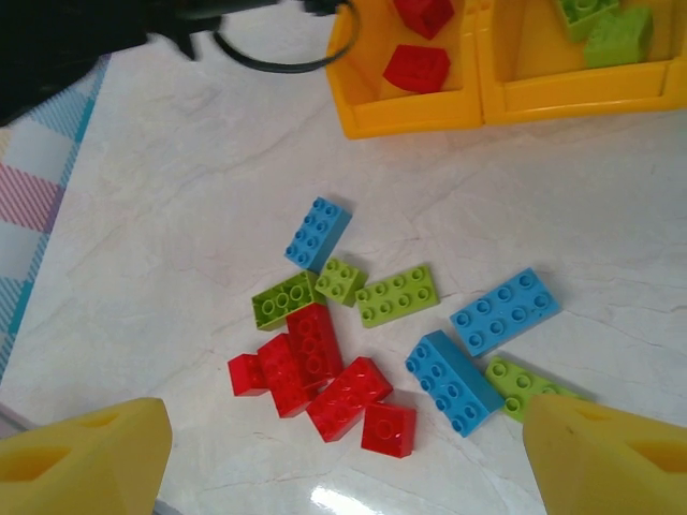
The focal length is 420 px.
(1) If the gripper sweeps from the far right of the camera view to the far left, does it pass the lime green brick located at (516, 383) before or after passing its current position? Answer in JSON.
Solution: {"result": "before"}
(2) Suppose the image is rotated 180 degrees. Which of the light blue lego located at (311, 247) or the lime green brick located at (516, 383) would end up nearer the top edge? Answer in JSON.
Solution: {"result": "the lime green brick"}
(3) If the photo were read like a map with north at the top, which of the light blue lego located at (311, 247) or the blue brick located at (466, 397) would be further south? Answer in JSON.
Solution: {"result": "the blue brick"}
(4) From the camera's view, which way should the light blue lego located at (311, 247) not be slid if it is meant to get closer to the blue brick located at (466, 397) sideways: left or right? Answer in JSON.
Solution: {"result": "left"}
